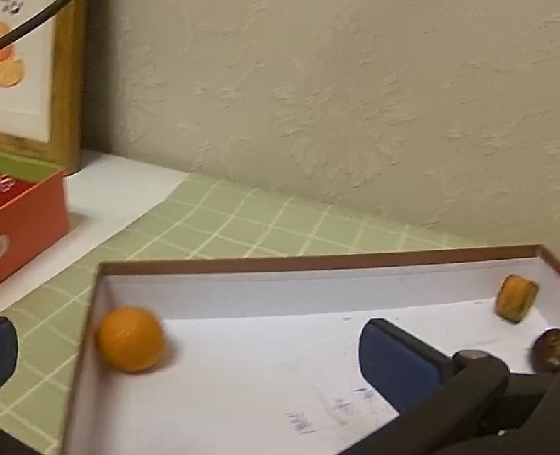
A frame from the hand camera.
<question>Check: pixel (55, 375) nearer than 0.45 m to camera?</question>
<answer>yes</answer>
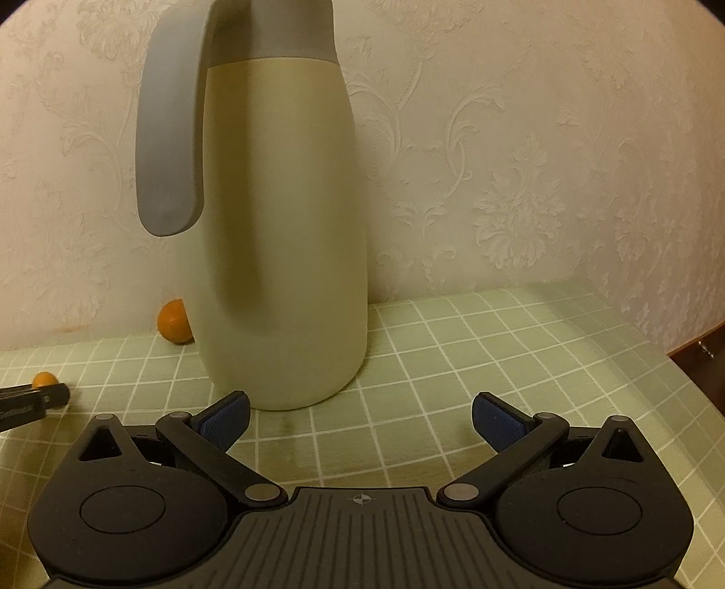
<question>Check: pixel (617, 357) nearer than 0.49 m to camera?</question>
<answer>yes</answer>
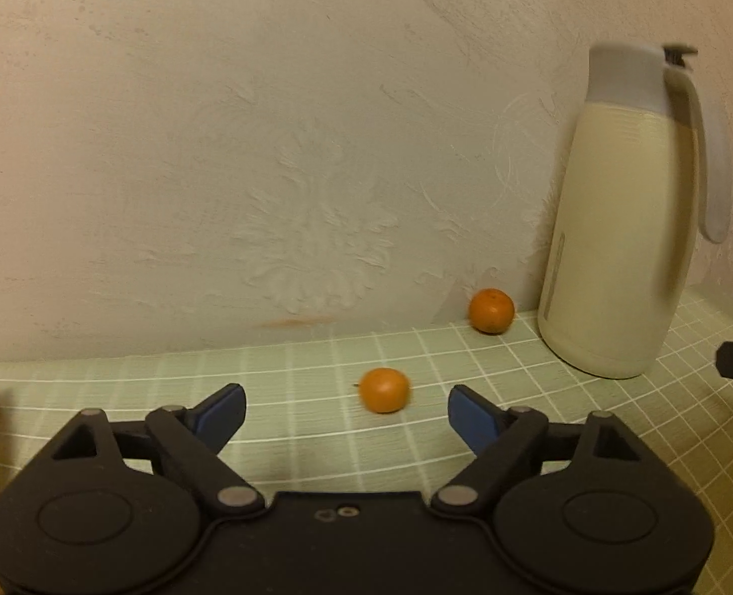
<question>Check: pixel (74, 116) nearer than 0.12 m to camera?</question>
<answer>no</answer>
